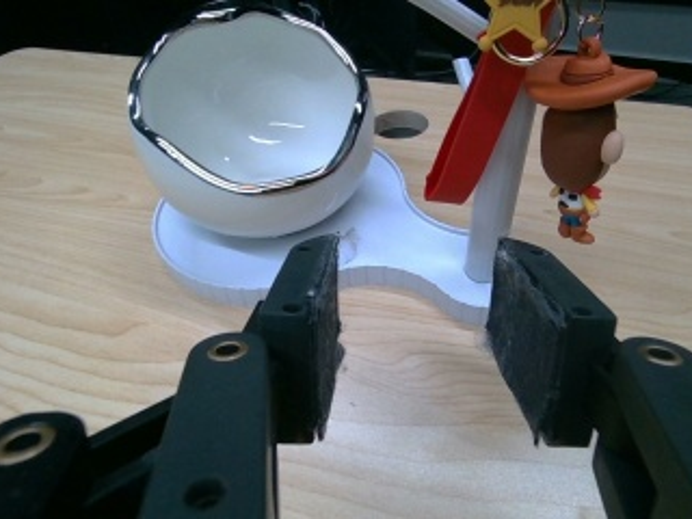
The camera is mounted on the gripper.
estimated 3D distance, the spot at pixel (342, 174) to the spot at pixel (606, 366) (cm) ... 19.1
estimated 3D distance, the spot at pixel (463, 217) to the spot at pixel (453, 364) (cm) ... 11.5
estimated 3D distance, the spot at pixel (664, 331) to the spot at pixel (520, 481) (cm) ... 11.3
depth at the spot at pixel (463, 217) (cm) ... 30.7
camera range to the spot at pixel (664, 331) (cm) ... 22.7
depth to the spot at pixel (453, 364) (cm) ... 22.9
